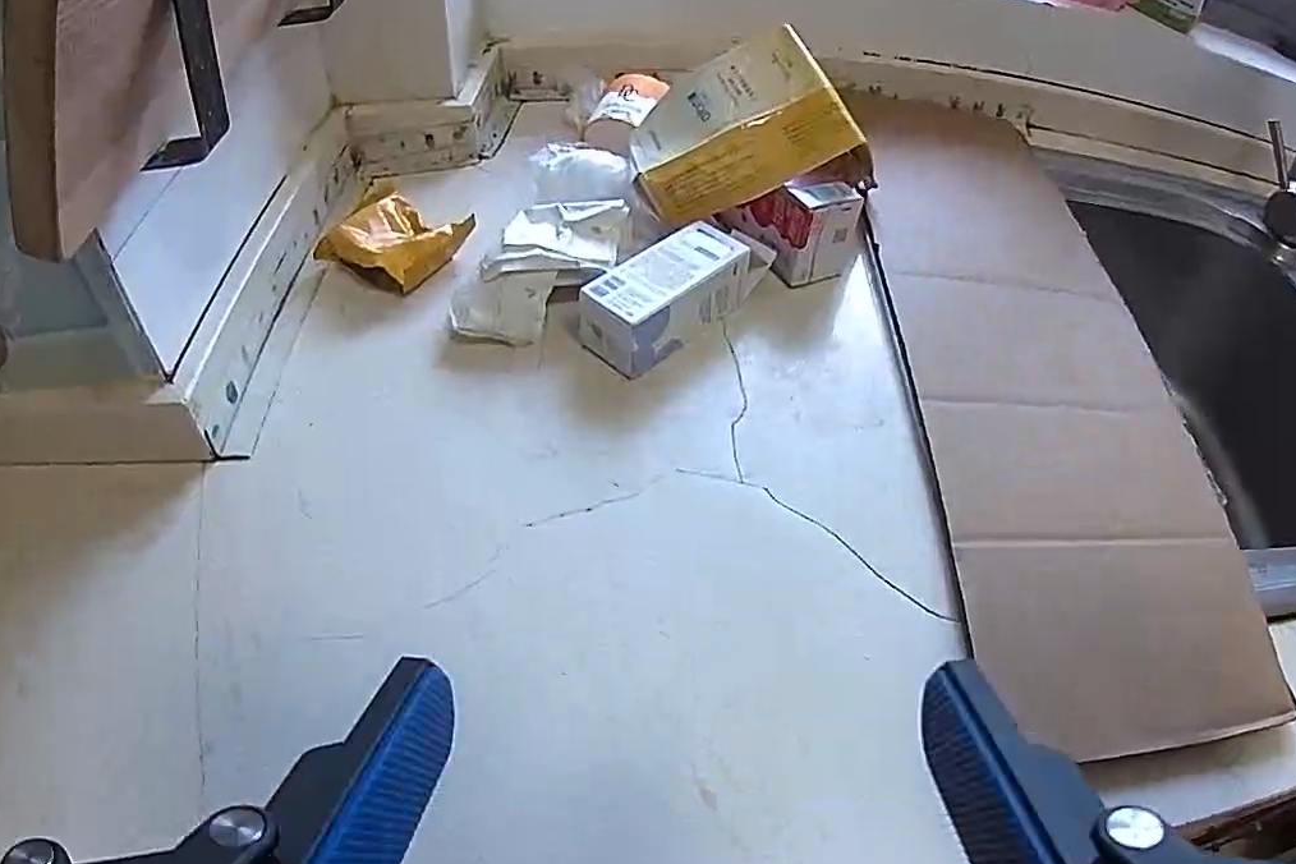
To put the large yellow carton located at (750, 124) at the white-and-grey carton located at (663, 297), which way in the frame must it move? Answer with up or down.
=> Down.
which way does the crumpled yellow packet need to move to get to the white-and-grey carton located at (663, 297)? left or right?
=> Right.
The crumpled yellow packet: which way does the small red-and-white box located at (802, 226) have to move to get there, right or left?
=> Left.
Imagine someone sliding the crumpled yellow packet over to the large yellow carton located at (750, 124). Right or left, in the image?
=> Right.
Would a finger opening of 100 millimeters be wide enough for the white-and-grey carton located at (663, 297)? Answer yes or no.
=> Yes.
